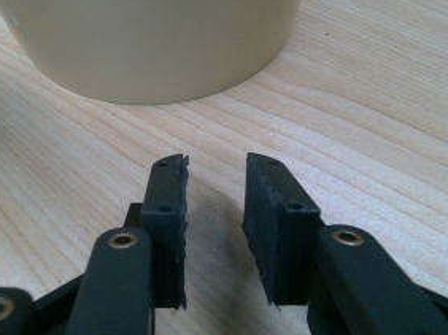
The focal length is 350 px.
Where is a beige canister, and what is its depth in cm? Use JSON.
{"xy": [146, 35], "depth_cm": 11.0}
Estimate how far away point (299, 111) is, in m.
0.14
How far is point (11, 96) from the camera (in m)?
0.14
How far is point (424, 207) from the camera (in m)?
0.11
